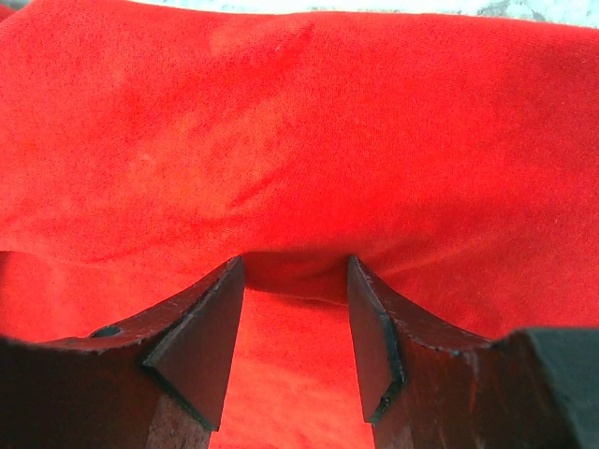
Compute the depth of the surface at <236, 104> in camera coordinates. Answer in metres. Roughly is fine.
0.14
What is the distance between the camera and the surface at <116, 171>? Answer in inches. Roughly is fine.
6
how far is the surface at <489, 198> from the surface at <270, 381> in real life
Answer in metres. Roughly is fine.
0.13
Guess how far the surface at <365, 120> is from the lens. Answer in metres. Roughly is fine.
0.13
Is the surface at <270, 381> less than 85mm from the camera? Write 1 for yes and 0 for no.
0
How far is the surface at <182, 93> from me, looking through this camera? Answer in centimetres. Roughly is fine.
13
